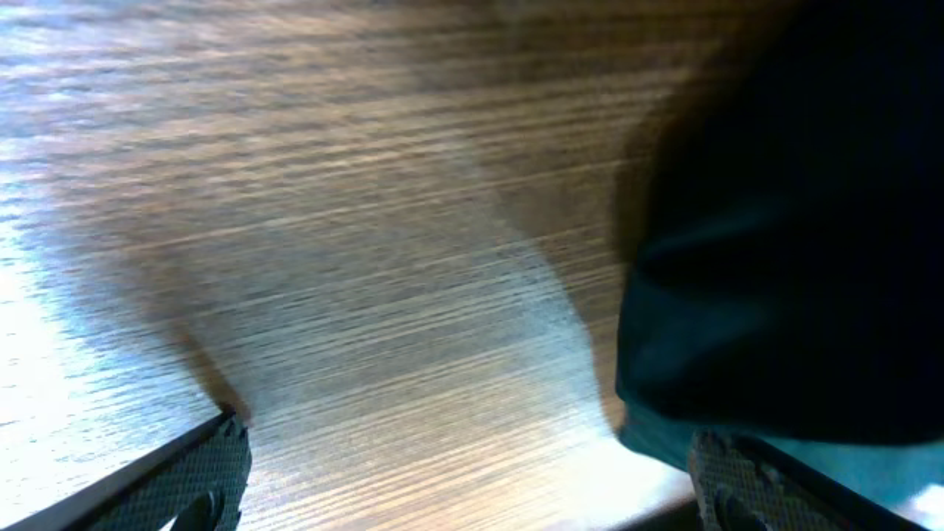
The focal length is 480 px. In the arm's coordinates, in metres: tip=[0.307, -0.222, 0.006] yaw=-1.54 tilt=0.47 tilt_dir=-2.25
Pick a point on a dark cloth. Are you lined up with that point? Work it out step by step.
Dark cloth: at (782, 331)
Going straight down, the gripper lands at: (437, 361)
Error right in the image ≈ 0.067 m
Error up in the image ≈ 0.012 m
Image right, in the arm's axes = (cos(yaw), sin(yaw)) = (cos(-1.54), sin(-1.54)) = (0.031, -1.000)
Image up, in the arm's axes = (-sin(yaw), cos(yaw)) = (1.000, 0.031)
Move = error right · image right + error up · image up = 0.067 · (0.031, -1.000) + 0.012 · (1.000, 0.031) = (0.014, -0.067) m
Target = tip + move = (0.307, -0.222) + (0.014, -0.067) = (0.321, -0.289) m
Length of the move = √(0.014² + (-0.067)²) = 0.068 m
Lined up (within 0.02 m)? 0.068 ≥ 0.02, so no
